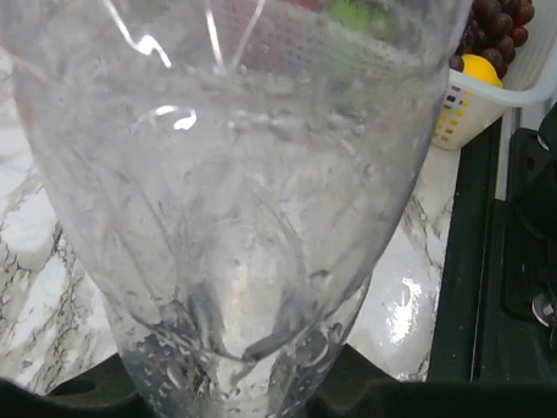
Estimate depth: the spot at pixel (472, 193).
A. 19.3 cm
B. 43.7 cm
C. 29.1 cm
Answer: B. 43.7 cm
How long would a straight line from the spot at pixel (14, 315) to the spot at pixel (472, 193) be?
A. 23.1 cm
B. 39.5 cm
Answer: B. 39.5 cm
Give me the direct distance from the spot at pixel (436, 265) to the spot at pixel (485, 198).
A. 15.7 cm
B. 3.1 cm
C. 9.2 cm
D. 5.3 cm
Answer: C. 9.2 cm
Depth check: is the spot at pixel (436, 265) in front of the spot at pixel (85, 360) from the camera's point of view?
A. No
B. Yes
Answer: A. No
